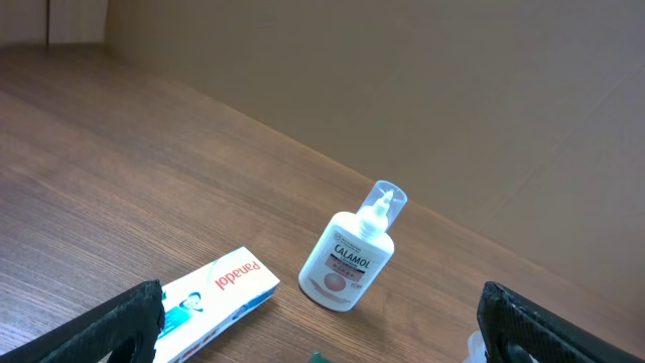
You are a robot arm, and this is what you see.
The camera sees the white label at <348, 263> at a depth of 11 in.
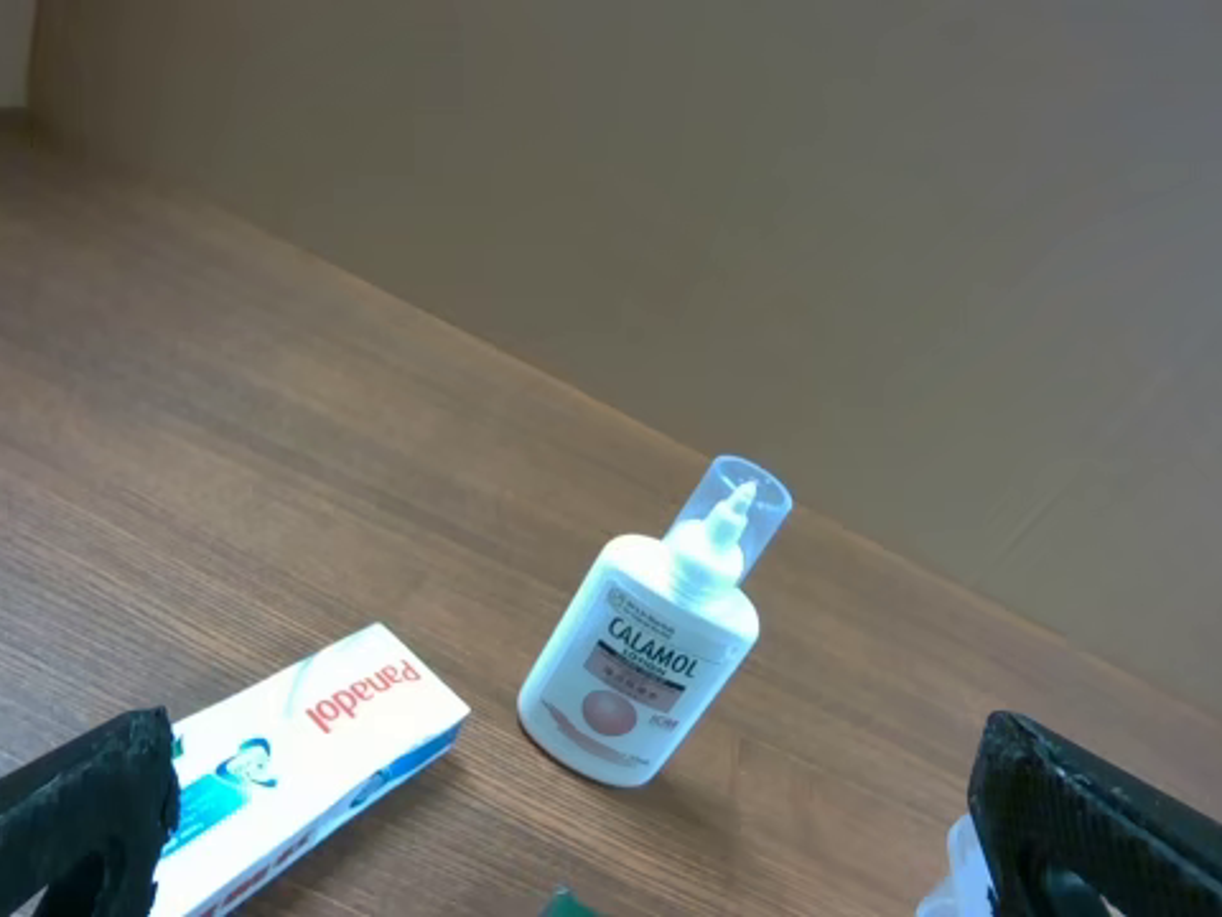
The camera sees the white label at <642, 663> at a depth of 11 in.
